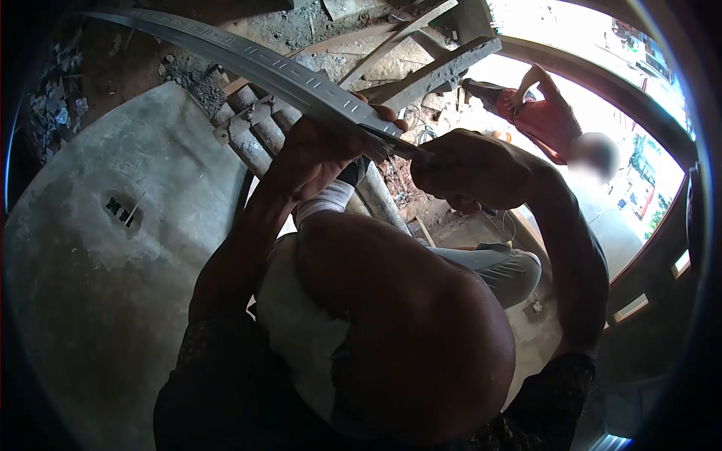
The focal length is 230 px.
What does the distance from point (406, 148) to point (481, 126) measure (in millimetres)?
2596

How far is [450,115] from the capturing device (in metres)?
1.988

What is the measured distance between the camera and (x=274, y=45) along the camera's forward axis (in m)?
1.224

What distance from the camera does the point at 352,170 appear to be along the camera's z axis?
426 mm

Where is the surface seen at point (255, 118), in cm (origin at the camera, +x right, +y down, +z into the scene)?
(-16.9, -17.9, 34.7)

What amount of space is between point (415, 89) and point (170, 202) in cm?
110.7

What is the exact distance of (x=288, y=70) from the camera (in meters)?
0.201

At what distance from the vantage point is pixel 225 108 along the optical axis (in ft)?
1.076

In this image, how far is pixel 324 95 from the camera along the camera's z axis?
0.206m

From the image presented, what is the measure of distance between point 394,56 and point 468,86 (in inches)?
24.51

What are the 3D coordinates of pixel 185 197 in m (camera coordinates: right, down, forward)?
(-0.864, -0.120, 0.956)

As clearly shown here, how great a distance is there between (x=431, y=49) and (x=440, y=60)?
6.57 inches

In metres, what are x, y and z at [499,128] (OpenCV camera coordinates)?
(1.760, -1.114, 2.191)

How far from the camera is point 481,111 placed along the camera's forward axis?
6.577 ft

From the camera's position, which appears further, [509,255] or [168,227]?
[168,227]

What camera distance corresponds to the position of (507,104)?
1.066m

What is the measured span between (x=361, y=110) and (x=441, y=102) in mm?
2071

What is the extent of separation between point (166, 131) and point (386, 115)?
136.5cm

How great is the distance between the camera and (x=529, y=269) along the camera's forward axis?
0.342m
